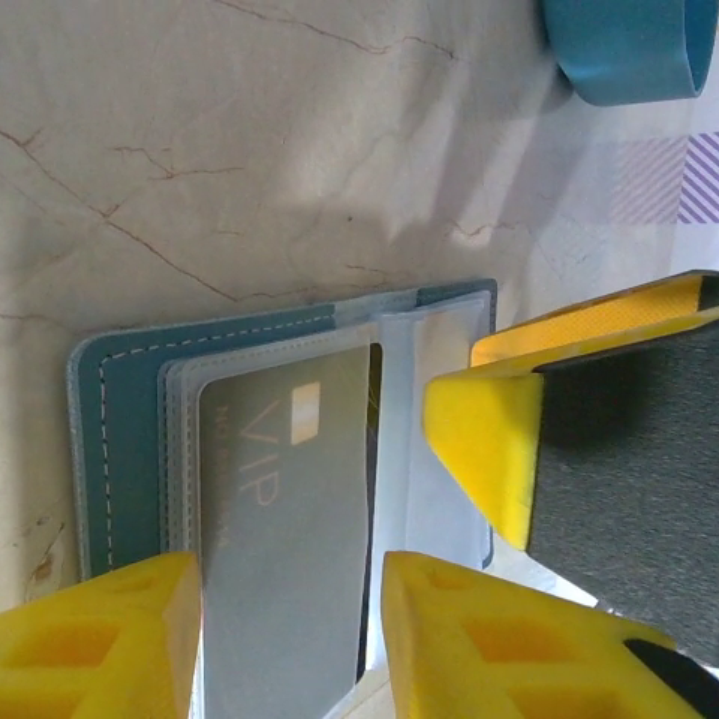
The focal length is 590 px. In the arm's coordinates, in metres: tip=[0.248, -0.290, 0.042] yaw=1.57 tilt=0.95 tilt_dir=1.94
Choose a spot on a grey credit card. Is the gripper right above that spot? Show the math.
Grey credit card: pixel (286, 496)
Going straight down, the gripper lands at: (229, 560)
Error right in the image ~ 0.016 m
Error up in the image ~ 0.007 m
Image right, in the arm's axes = (cos(yaw), sin(yaw)) = (cos(1.57), sin(1.57)) = (0.001, 1.000)
Image up, in the arm's axes = (-sin(yaw), cos(yaw)) = (-1.000, 0.001)
Move = error right * image right + error up * image up = 0.016 * (0.001, 1.000) + 0.007 * (-1.000, 0.001) = (-0.007, 0.016) m
Goal = tip + move = (0.248, -0.290) + (-0.007, 0.016) = (0.241, -0.274) m
Length of the move = sqrt((-0.007)**2 + 0.016**2) = 0.017 m
Lined up (within 0.02 m)? 0.017 < 0.02, so yes
